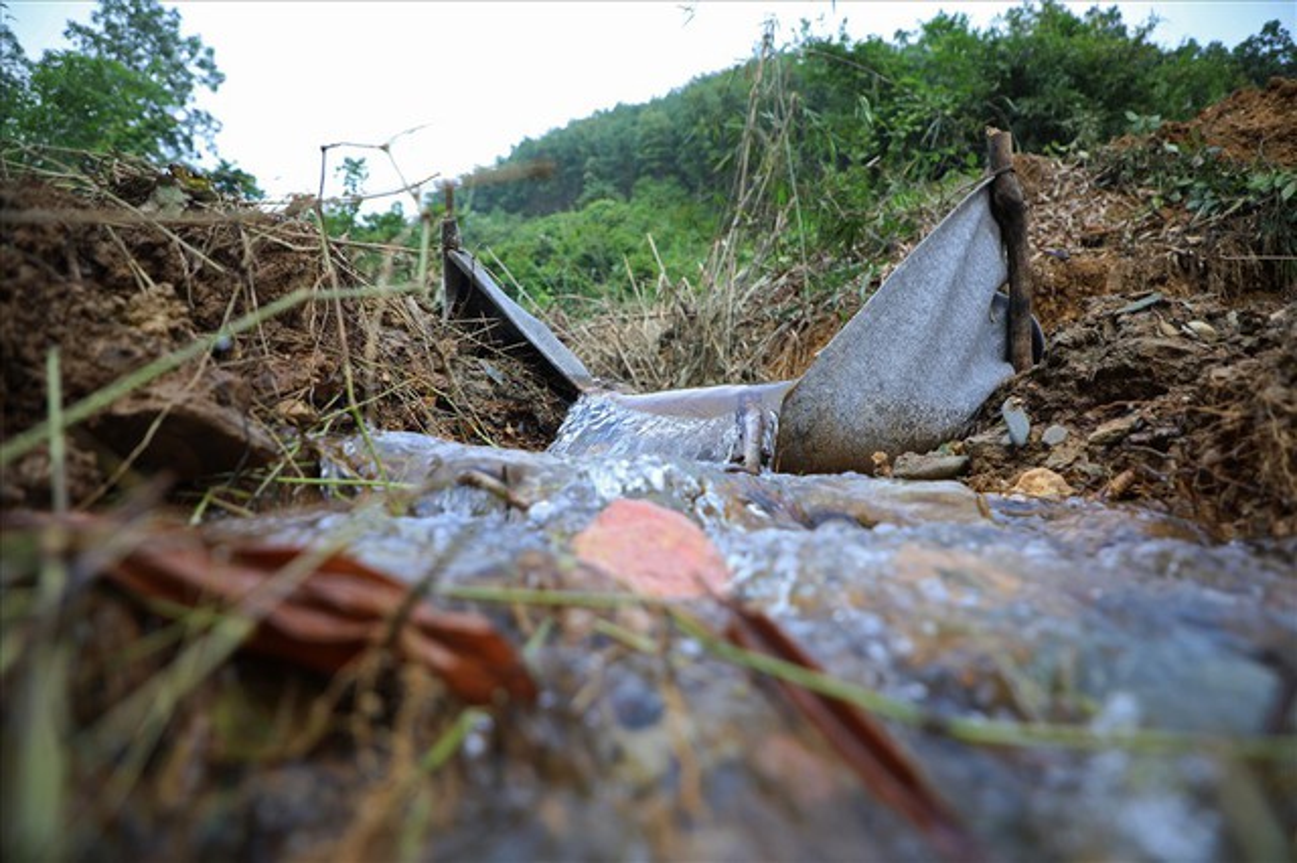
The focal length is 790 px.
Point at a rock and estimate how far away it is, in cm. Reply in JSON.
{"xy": [651, 550], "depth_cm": 58.0}
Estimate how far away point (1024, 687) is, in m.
0.414
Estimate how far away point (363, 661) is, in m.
0.376
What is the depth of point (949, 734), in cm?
38.2
